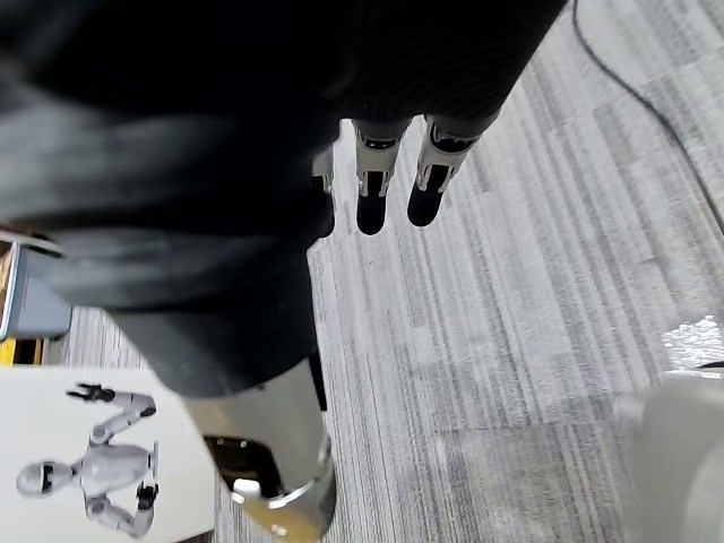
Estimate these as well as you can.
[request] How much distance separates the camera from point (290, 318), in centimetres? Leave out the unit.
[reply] 6.6
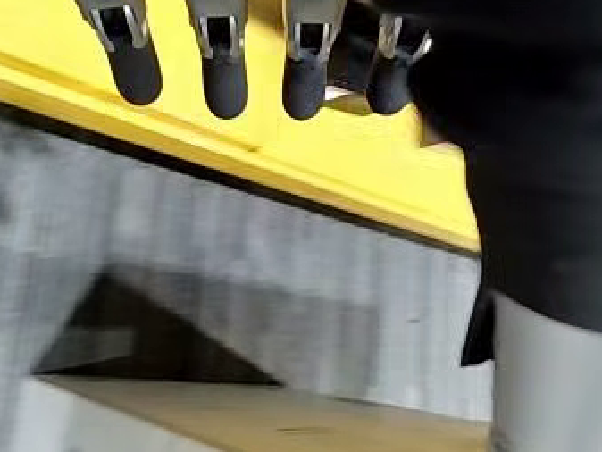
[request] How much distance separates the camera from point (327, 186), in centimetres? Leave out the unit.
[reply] 57.8
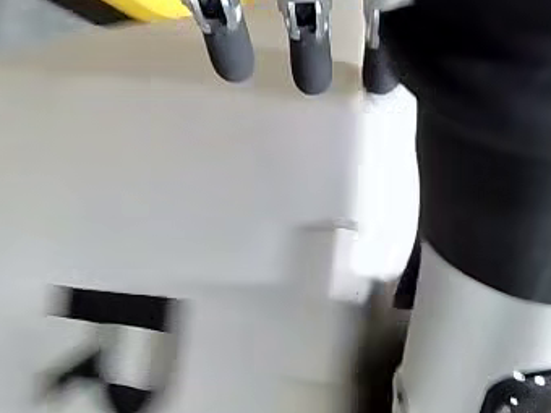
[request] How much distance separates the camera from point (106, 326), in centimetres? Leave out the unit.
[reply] 16.7
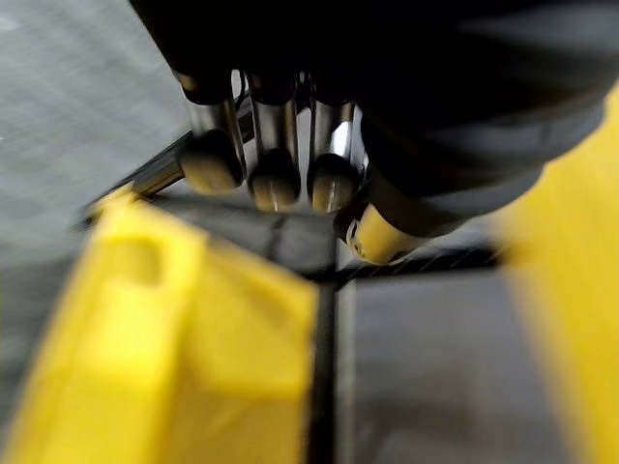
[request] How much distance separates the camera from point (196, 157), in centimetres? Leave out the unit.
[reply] 10.1
